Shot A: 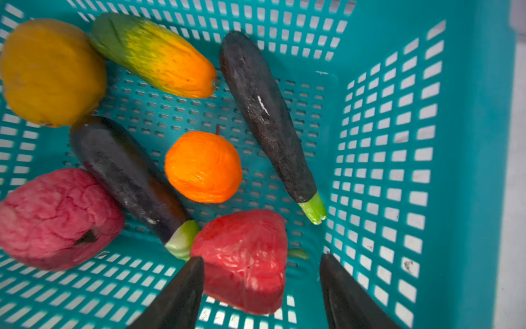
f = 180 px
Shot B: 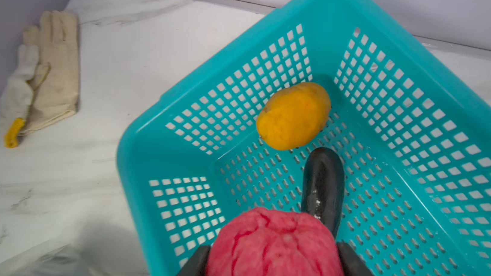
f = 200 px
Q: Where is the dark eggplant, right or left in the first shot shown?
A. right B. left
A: B
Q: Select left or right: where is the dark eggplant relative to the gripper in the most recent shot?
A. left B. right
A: B
